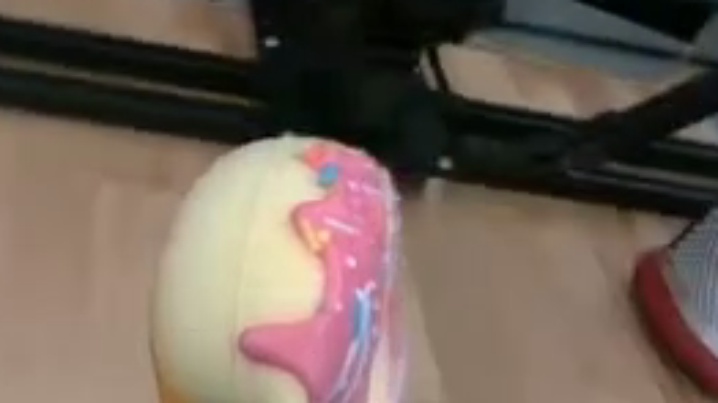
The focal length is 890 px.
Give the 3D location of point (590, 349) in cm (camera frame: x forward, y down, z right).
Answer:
(54.6, 8.8, 13.2)

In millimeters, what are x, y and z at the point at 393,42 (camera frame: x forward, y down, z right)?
(565, -94, 17)

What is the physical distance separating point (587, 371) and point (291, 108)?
0.779 ft

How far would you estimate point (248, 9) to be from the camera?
26.87 inches

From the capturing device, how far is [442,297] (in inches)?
21.01

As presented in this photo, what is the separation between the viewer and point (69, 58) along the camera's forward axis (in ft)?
1.839

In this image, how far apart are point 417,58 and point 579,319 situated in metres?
0.186

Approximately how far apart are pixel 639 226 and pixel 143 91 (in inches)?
14.06

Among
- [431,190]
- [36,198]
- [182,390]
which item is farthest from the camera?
[431,190]

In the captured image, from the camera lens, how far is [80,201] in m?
0.481

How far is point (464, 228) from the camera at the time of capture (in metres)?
0.591

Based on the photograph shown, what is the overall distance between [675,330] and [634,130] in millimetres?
147

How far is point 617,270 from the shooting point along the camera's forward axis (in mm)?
618

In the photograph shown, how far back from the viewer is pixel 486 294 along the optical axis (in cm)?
55.1

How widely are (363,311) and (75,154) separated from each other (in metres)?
0.430

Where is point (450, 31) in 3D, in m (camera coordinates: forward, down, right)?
(0.560, -0.098, 0.050)

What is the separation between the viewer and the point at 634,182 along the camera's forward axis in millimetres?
672

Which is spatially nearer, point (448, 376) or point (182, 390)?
point (182, 390)

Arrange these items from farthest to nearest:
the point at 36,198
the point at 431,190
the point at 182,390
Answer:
the point at 431,190
the point at 36,198
the point at 182,390

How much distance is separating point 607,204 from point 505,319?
0.567 ft

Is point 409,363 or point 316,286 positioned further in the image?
point 409,363

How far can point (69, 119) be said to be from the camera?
0.531 meters

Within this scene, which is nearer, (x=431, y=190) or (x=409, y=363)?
(x=409, y=363)
